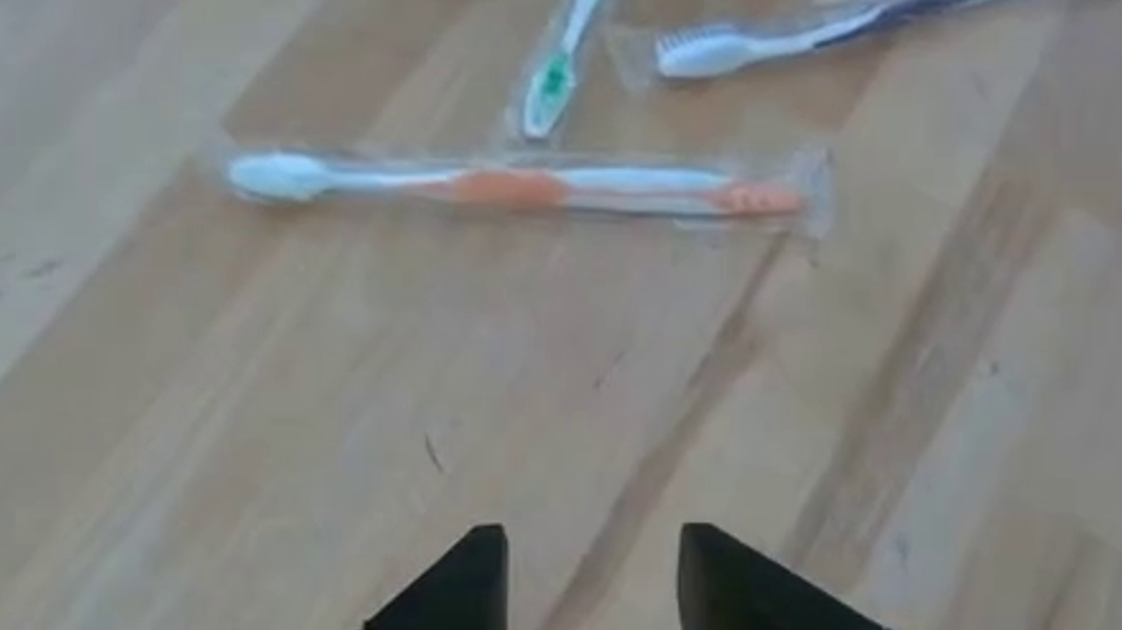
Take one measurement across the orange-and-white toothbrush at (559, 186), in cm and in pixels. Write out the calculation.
True span ≈ 19.4 cm
Endpoints: (225, 172), (806, 197)
Span in pixels = √((806 - 225)² + (197 - 172)²) = 582 px
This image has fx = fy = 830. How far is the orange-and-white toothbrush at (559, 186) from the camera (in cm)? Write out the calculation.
Distance from the camera = focal length · true span / span in pixels = 830 · 19.4 / 582 = 27.7 cm
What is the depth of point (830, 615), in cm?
7.8
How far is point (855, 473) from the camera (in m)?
0.244
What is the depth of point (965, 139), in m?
0.277
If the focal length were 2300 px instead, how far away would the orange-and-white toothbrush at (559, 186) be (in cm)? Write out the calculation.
Distance from the camera = focal length · true span / span in pixels = 2300 · 19.4 / 582 = 76.7 cm
